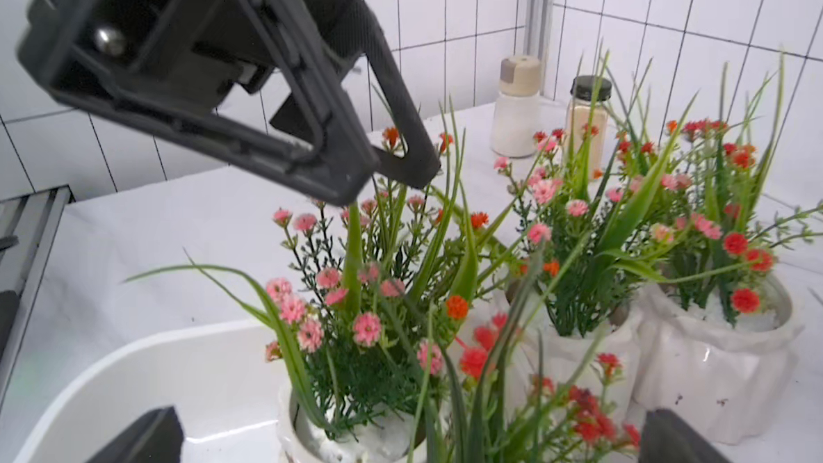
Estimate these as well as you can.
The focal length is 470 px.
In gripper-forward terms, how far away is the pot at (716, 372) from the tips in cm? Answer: 12.4
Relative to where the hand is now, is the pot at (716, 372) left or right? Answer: right
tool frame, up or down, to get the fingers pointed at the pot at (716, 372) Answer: down
